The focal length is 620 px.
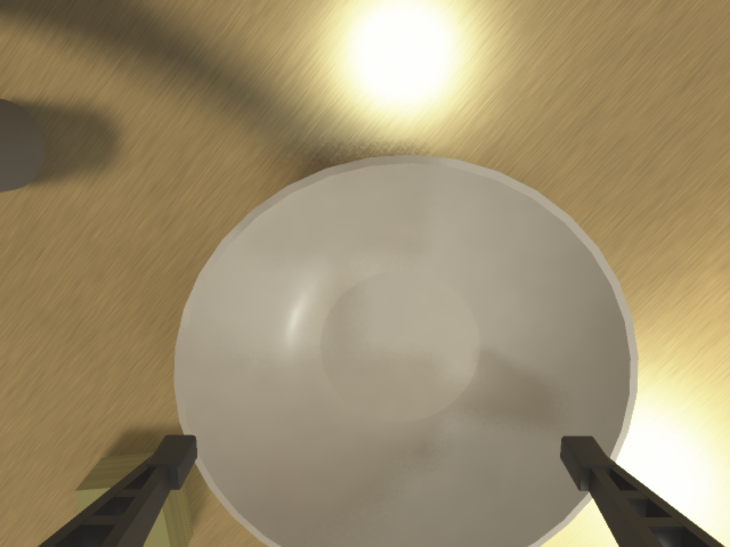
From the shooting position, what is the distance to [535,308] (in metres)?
0.27

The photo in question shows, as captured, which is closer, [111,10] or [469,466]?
[111,10]

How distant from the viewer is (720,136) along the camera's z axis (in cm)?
26.3

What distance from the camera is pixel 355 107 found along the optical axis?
0.26m

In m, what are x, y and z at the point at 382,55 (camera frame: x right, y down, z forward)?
(0.007, -0.091, 0.257)

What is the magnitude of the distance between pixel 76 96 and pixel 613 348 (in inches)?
9.60

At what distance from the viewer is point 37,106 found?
264 millimetres

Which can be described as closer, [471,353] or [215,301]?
[215,301]

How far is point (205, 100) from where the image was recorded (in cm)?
26.3

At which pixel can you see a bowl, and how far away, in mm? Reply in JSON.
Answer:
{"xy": [404, 360], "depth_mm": 284}

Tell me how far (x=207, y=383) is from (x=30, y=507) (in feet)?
0.45

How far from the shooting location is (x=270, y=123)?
264 mm

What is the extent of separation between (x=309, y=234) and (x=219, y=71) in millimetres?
79

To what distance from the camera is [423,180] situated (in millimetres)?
236

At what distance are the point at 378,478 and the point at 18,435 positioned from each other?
17.5 centimetres

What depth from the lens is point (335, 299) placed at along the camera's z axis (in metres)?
0.28

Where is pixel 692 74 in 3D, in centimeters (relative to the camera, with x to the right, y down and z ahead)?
(13.6, -8.3, 25.7)

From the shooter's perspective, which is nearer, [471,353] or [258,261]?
[258,261]
